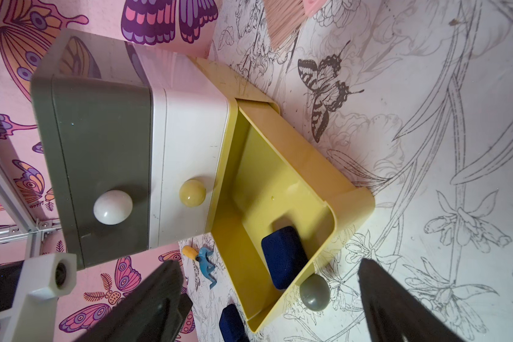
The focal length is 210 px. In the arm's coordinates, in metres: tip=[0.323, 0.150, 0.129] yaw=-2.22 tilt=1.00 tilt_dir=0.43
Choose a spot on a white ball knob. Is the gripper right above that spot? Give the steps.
White ball knob: at (112, 208)
Where the gripper would land: (391, 218)
Gap right in the image ~ -0.150 m
Gap up in the image ~ 0.002 m
Image right, in the arm's axes = (cos(yaw), sin(yaw)) = (cos(-2.22), sin(-2.22)) = (-0.605, -0.797)
Image up, in the arm's axes = (-sin(yaw), cos(yaw)) = (0.797, -0.605)
Move = gap right * image right + gap up * image up = -0.150 * (-0.605, -0.797) + 0.002 * (0.797, -0.605) = (0.092, 0.118) m
Goal = tip + move = (0.323, 0.150) + (0.092, 0.118) = (0.415, 0.268) m
Distance to move = sqrt(0.092**2 + 0.118**2) = 0.150 m
Lined up (within 0.02 m)? 0.150 >= 0.02, so no
